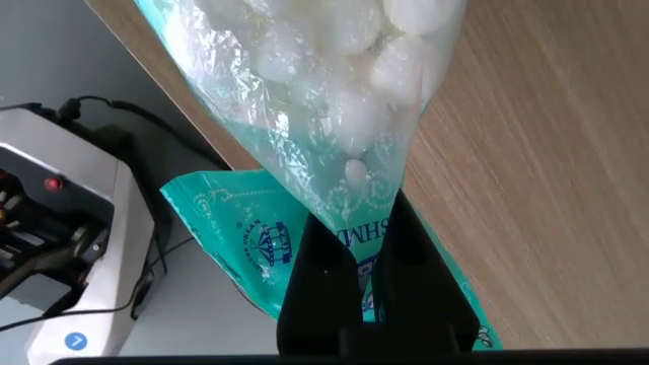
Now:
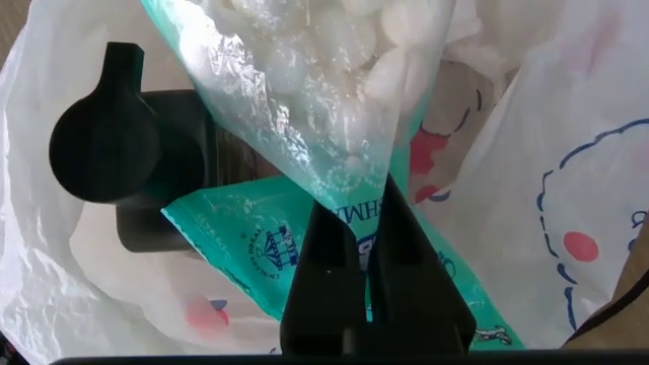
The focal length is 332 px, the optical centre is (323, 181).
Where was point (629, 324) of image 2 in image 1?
out of view
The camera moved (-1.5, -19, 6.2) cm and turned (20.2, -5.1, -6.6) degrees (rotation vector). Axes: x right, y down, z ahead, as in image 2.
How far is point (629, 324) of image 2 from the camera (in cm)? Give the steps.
Same point in image 1: out of view, so can't triangulate
Depth by eye: about 23.8 cm
